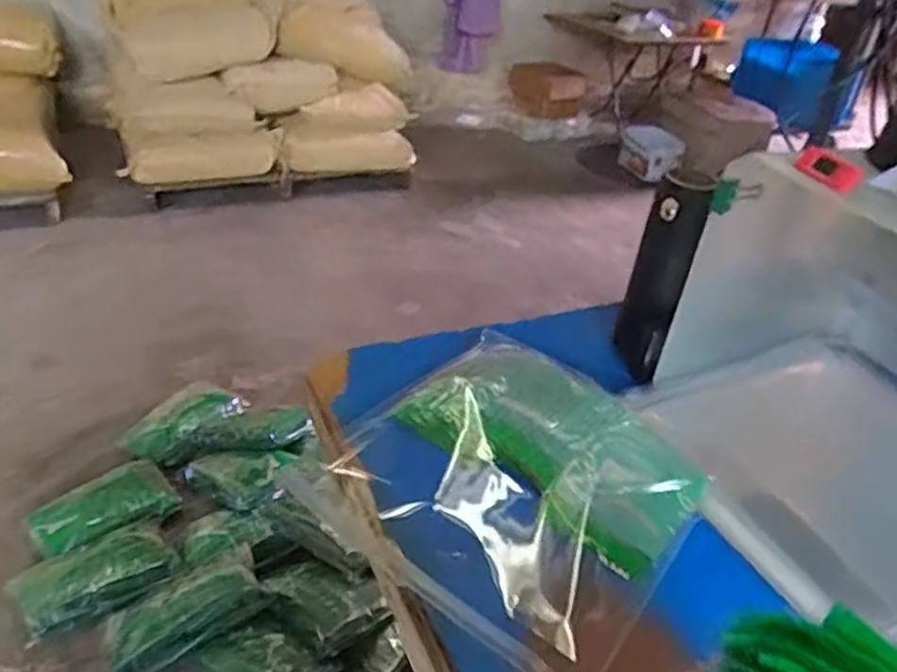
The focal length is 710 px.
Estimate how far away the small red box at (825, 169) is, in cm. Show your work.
Edge pixels: (799, 152), (860, 184)
True size: about 5.6 cm
Size in pixels = sqrt((860 - 799)^2 + (184 - 152)^2) = 69 px
Depth = focal length * true size / size in pixels = 710 * 5.6 / 69 = 57.6 cm
